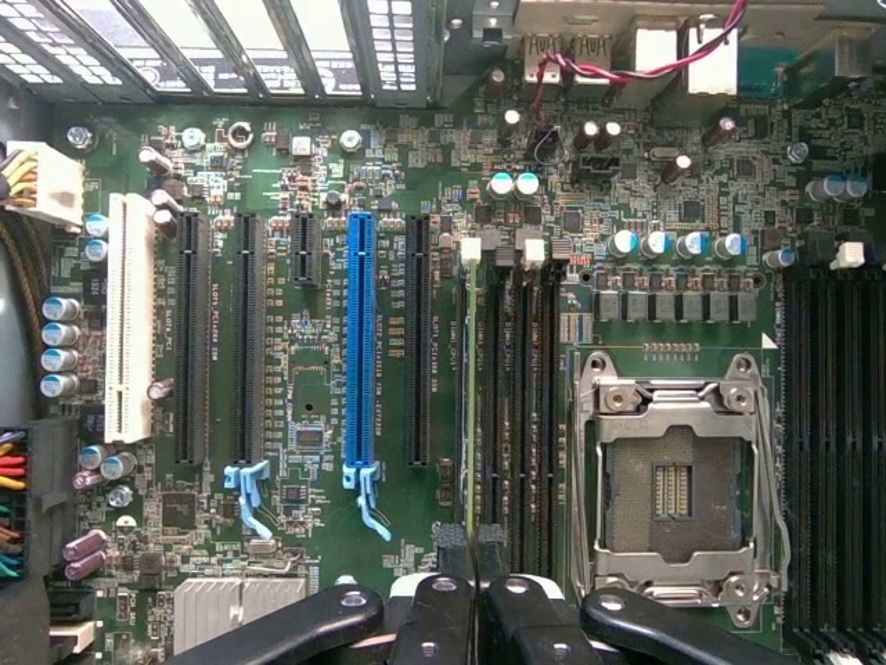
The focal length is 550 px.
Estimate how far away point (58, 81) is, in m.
0.188
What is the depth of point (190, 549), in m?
0.201
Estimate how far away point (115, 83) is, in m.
0.190
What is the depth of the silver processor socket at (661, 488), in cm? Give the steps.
True size: about 7.9 cm
Edge pixels: (571, 487), (776, 491)
Size in the image = sqrt((776 - 571)^2 + (491 - 487)^2) = 205 px
Distance from the camera = focal length * true size / size in the image = 550 * 7.9 / 205 = 21.2 cm
